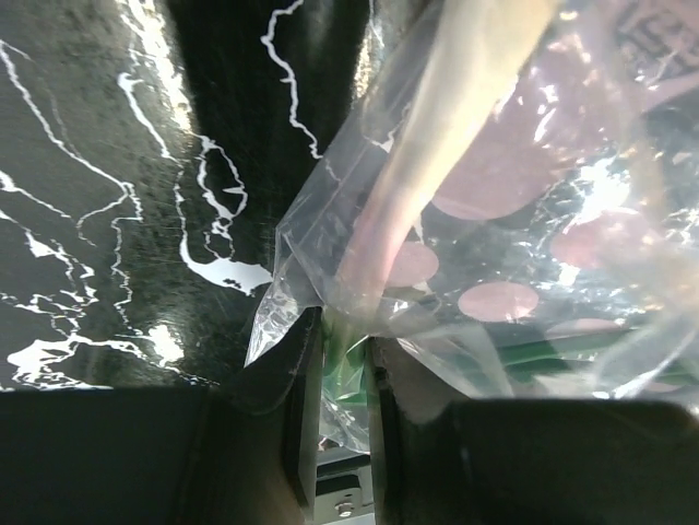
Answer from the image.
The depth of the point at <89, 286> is 13 cm.
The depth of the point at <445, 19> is 9 cm.
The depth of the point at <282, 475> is 7 cm.
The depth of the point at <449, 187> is 12 cm.
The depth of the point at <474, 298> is 16 cm.
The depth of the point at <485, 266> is 15 cm.
